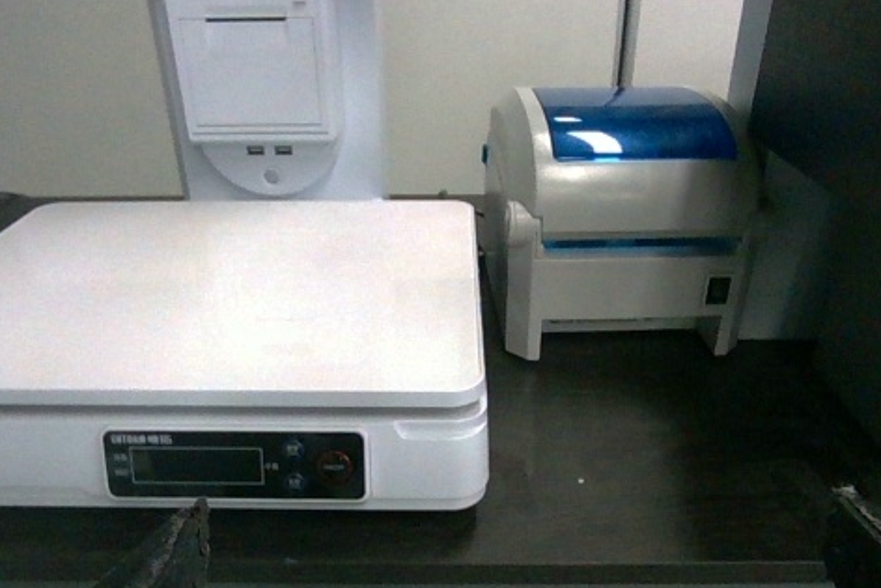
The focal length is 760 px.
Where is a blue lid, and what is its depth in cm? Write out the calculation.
Pixel: (644, 135)
Endpoints: (549, 125), (728, 125)
Size in pixels = 728 - 549 = 179 px
True size ≈ 12.0 cm
Distance = focal length · true size / size in pixels = 760 · 12.0 / 179 = 50.9 cm
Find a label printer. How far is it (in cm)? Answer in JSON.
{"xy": [620, 191], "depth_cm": 49.5}
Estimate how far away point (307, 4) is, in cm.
56.8
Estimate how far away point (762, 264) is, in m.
0.534
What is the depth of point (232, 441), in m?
0.371
